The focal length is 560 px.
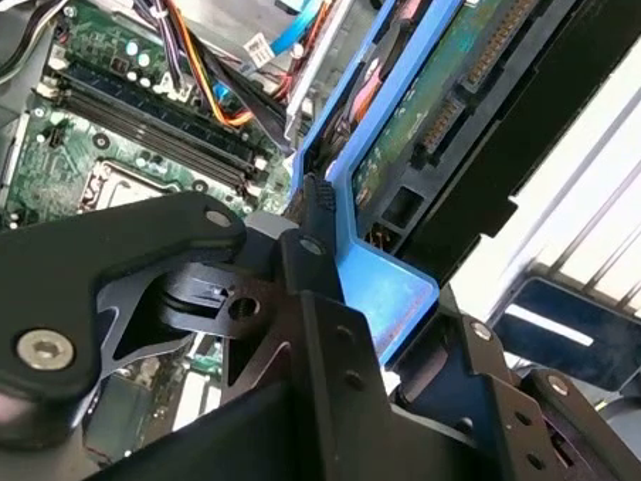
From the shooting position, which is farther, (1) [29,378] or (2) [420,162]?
(2) [420,162]

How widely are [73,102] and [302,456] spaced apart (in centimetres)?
37.4

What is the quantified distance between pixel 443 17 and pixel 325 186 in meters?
0.052

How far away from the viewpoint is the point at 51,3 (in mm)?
354

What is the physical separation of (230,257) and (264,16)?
316 mm

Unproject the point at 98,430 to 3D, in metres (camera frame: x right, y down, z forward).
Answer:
(-0.159, 0.136, 0.394)

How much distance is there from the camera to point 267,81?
0.342 m

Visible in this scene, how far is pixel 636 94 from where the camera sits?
41.2cm

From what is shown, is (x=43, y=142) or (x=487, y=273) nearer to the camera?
(x=43, y=142)

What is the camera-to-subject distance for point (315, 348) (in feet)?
0.269

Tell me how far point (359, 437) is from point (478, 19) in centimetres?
9.1

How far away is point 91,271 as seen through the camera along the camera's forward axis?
0.081 meters

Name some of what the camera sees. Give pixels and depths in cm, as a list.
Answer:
- blue-framed silver hard disk [468,73]: 11.9 cm

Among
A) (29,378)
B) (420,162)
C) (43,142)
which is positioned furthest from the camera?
(43,142)

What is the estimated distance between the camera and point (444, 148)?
12.5cm

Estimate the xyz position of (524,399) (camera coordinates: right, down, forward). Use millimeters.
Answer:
(36, 28, 97)

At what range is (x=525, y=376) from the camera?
4.60 inches

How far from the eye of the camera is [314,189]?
15.3 cm
